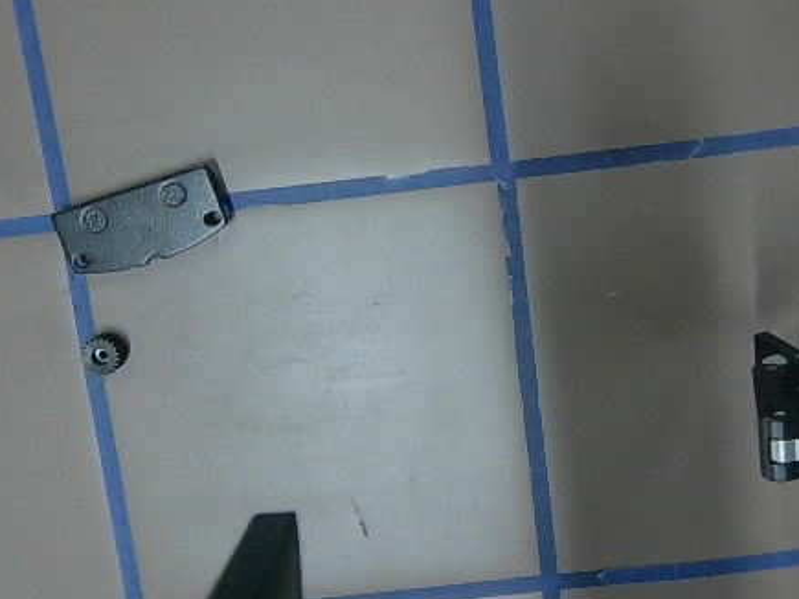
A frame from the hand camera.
[INFO] TCP lateral offset to the small black bearing gear at pixel column 107, row 353 (inches; positive means left): 8.8
[INFO] the small black bearing gear at pixel column 107, row 353 approach-axis distance ahead of gripper (inches): 11.9
